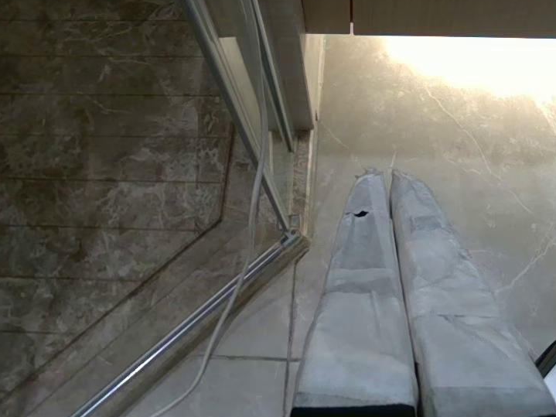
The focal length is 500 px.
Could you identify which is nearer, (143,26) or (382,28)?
(382,28)

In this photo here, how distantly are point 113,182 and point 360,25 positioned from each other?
43.2 cm

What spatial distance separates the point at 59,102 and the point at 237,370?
20.31 inches

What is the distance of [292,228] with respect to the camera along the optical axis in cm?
71.3

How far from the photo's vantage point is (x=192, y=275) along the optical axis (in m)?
0.72

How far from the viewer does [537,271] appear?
69.0cm

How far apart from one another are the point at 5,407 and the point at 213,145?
448 mm

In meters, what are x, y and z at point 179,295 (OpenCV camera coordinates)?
(-0.138, 0.120, 0.708)

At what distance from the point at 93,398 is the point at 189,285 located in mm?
182

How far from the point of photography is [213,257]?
0.72m

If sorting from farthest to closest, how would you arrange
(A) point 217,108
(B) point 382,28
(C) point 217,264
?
(A) point 217,108 → (C) point 217,264 → (B) point 382,28

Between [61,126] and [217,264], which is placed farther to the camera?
[61,126]

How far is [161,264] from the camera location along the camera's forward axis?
0.73m

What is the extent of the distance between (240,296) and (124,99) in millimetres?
382

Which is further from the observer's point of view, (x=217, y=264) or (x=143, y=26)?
(x=143, y=26)

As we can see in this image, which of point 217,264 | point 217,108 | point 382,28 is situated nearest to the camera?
point 382,28

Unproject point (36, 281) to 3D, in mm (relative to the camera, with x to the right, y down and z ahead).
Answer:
(-335, 103, 734)

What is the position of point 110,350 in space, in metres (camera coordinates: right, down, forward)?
(-0.221, 0.188, 0.687)

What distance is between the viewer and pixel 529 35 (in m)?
0.60

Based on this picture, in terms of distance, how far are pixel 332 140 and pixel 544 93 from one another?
36.9cm

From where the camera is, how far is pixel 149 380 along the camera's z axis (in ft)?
2.22

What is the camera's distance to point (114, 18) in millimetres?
904

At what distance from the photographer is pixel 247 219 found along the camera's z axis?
743 millimetres
